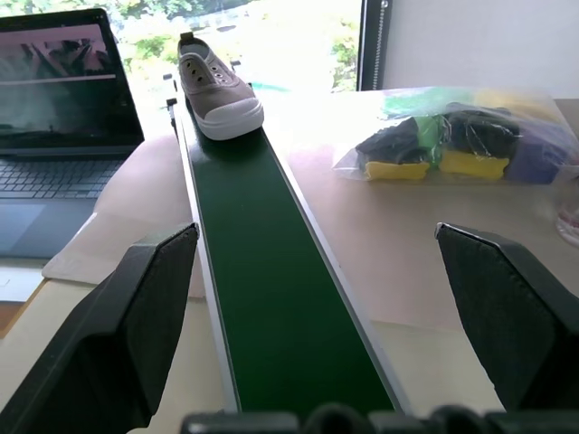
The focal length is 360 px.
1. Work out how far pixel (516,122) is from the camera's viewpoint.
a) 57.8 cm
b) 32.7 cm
b
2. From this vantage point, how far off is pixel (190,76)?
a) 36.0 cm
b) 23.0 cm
a
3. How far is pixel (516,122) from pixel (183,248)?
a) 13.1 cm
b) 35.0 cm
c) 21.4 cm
b
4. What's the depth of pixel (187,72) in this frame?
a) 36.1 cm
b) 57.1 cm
a
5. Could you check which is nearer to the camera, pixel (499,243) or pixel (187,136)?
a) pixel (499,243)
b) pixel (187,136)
a
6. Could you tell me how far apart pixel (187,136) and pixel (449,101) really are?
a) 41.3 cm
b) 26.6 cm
b
